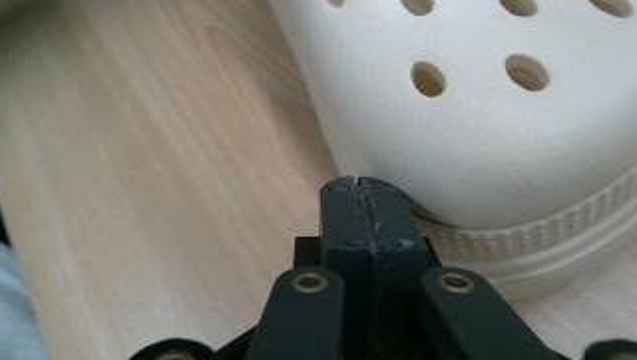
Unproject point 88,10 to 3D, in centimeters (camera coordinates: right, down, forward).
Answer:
(-12.8, -9.4, 24.3)

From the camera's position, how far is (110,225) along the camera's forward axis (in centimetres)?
17.5

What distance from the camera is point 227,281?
0.151 m

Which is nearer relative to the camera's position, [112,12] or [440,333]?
[440,333]

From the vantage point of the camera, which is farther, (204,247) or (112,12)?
(112,12)

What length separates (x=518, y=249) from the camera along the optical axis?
96 mm

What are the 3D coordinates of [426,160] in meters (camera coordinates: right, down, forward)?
(0.023, -0.004, 0.091)

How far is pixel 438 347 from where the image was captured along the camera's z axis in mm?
64

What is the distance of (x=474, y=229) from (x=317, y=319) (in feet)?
0.157

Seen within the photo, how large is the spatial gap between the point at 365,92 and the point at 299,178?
0.066 m

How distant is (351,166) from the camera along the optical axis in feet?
0.392

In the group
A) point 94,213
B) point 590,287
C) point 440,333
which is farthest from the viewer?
point 94,213

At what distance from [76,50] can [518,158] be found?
227 millimetres

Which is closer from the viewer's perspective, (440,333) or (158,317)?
(440,333)

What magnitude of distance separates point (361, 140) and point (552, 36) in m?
0.046

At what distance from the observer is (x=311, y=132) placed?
0.169 meters

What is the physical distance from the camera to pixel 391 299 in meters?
0.077

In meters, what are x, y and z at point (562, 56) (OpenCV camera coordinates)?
(0.050, -0.025, 0.089)

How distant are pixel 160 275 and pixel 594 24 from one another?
0.151m

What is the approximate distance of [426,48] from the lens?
3.74 inches

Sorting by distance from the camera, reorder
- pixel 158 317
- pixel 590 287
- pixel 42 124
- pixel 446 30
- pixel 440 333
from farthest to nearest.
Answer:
pixel 42 124 → pixel 158 317 → pixel 590 287 → pixel 446 30 → pixel 440 333

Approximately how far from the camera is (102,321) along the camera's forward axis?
6.19 inches

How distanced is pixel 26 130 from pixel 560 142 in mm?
231
